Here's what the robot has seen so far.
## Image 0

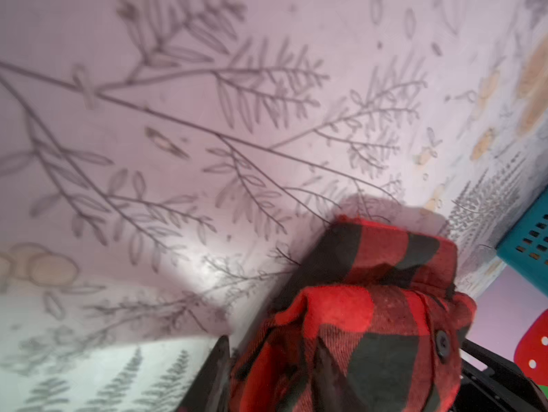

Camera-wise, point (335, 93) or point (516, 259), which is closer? Point (335, 93).
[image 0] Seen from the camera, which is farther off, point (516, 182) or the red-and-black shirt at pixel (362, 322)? Point (516, 182).
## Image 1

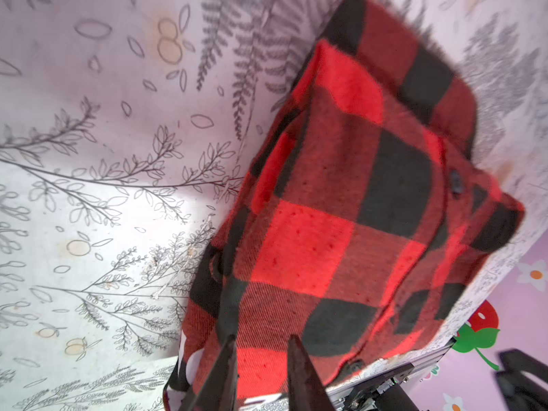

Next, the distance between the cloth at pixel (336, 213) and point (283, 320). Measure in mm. 55 millimeters.
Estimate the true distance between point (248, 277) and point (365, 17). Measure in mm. 120 millimeters.
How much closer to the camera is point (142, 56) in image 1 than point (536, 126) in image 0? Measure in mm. 78 millimeters.
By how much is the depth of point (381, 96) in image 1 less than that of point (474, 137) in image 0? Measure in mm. 26 millimeters.
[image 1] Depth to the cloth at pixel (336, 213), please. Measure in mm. 100 millimeters.
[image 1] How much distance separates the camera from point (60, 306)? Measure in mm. 112 millimeters.
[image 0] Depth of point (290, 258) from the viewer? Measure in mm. 94 millimeters.
